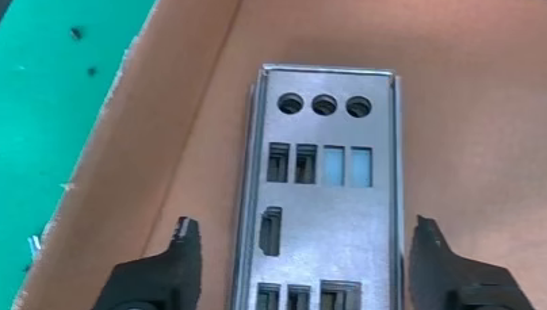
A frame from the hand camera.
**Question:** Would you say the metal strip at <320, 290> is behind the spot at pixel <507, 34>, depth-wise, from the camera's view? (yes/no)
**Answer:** no

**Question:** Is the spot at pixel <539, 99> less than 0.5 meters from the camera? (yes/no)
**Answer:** yes

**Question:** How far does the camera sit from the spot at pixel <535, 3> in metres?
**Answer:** 0.241

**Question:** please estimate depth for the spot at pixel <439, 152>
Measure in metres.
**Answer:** 0.210

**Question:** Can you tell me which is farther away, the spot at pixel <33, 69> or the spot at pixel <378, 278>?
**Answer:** spot at pixel <33, 69>

